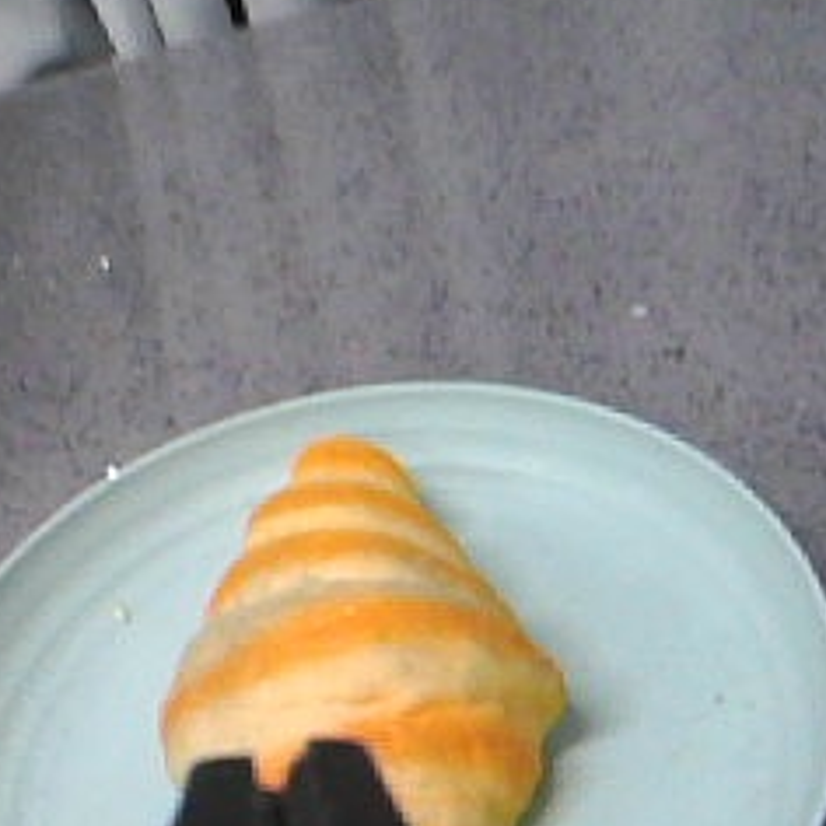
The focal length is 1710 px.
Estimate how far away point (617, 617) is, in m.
0.39
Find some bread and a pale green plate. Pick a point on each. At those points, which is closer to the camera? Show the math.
Bread: pixel (355, 624), depth ≈ 33.8 cm
Pale green plate: pixel (673, 596), depth ≈ 38.6 cm
Compare the depths: 33.8 < 38.6
Closer to the camera: bread
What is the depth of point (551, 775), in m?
0.36
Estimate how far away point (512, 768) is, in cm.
33.9
